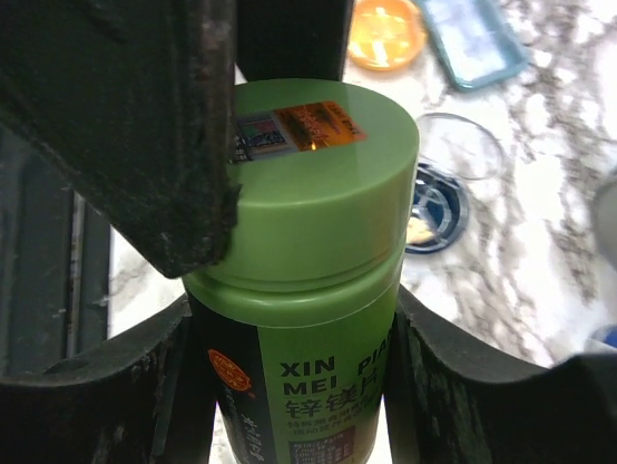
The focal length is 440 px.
Operator: am i right that pixel (40, 299) is further from camera than the green plastic pill bottle located at (305, 403)
Yes or no?
Robot: yes
Operator: Using depth, how far is pixel (579, 337) from the green plastic pill bottle located at (305, 403)? In inches, please.
Robot: 12.5 in
Operator: Is pixel (579, 337) nearer the camera than pixel (255, 399), or is it the reverse?
Robot: pixel (255, 399)
Operator: Please report the distance between the lens and pixel (440, 16). In inches, please.
Robot: 15.2 in
Operator: Which sits further from the lens, pixel (282, 276) or pixel (512, 137)?
Robot: pixel (512, 137)
Operator: How far are pixel (512, 137) and pixel (255, 399) from each other? In inches, please.
Robot: 13.8 in
Operator: depth of pixel (116, 125)
In inches, please.
Robot: 2.1 in
